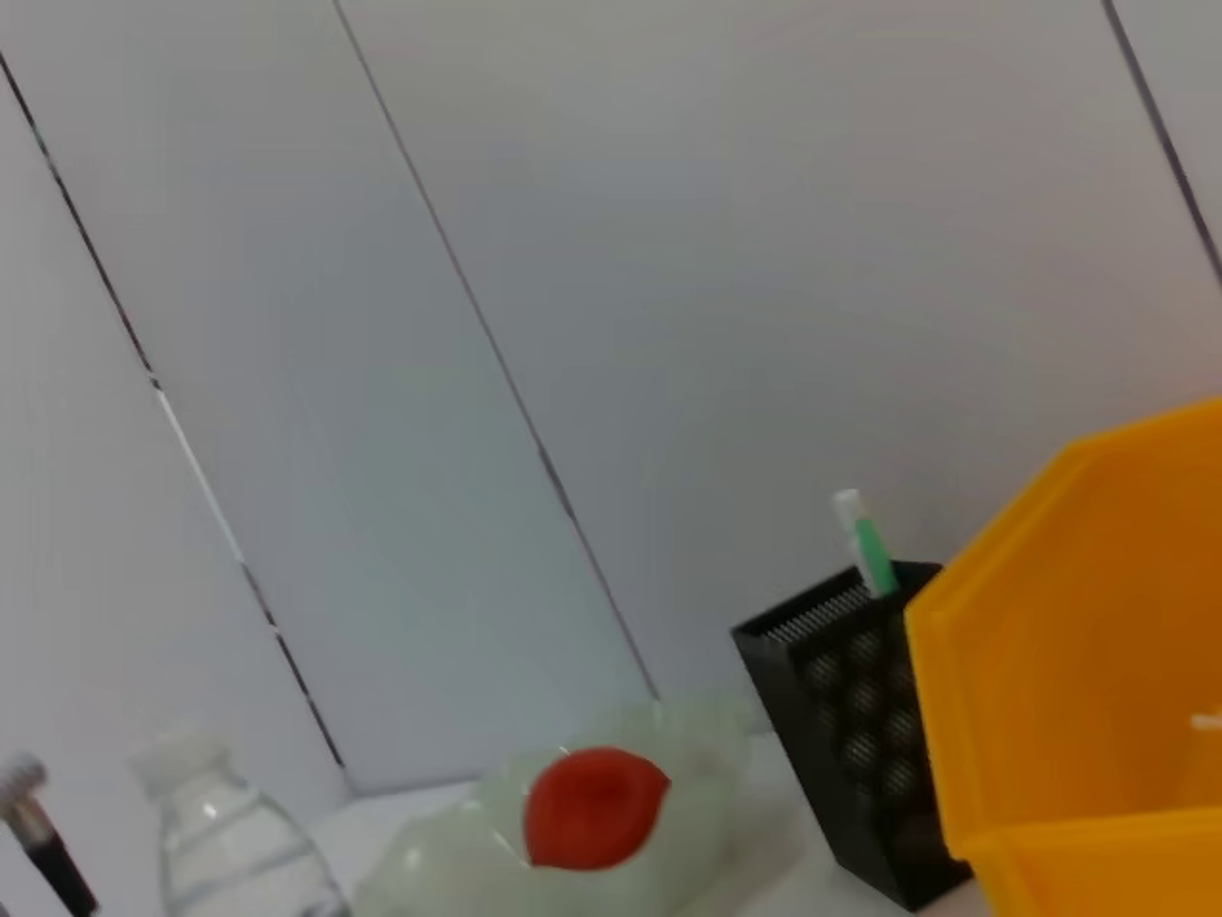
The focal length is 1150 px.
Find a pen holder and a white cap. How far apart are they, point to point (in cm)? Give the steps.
Pen holder: pixel (825, 658), depth ≈ 43.3 cm
White cap: pixel (180, 755), depth ≈ 41.9 cm
Offset across the image ≈ 23.7 cm
Depth offset = 43.3 − 41.9 = 1.4 cm
Distance = √(offset across the image² + depth offset²) = √(23.7² + 1.4²) = 23.7 cm
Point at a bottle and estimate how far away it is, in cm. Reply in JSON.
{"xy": [239, 858], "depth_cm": 42.0}
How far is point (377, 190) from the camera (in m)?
0.756
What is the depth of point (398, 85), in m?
0.715
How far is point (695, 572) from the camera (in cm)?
69.2
